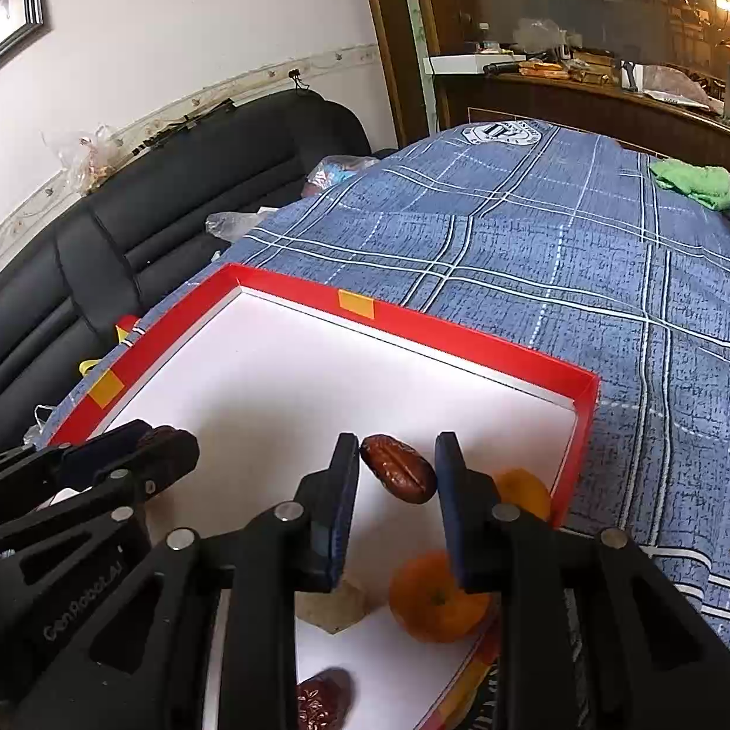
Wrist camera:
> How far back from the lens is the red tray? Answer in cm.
14.6
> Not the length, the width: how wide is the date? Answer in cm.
1.5
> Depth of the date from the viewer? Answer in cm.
10.6
